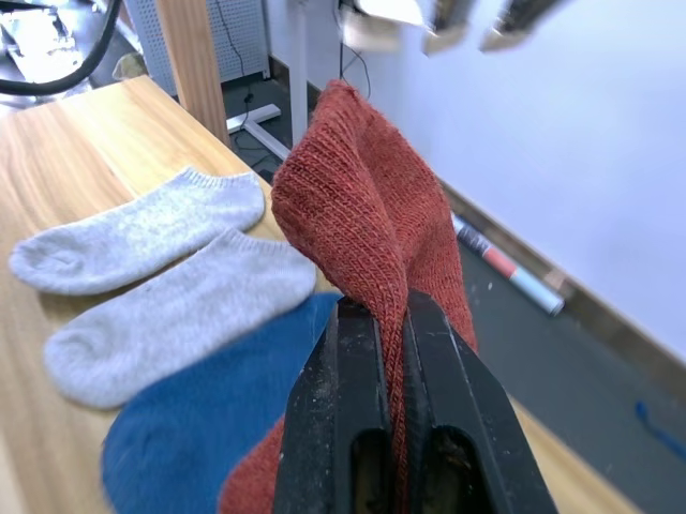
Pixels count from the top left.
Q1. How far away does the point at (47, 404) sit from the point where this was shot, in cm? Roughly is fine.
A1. 25 centimetres.

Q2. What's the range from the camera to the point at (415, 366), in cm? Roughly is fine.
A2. 7 centimetres.

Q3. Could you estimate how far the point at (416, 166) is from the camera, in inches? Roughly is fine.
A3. 5 inches.

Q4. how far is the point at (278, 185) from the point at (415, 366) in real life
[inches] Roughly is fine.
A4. 2 inches.

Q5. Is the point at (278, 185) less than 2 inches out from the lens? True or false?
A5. False.

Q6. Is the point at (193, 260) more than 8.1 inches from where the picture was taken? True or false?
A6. True.

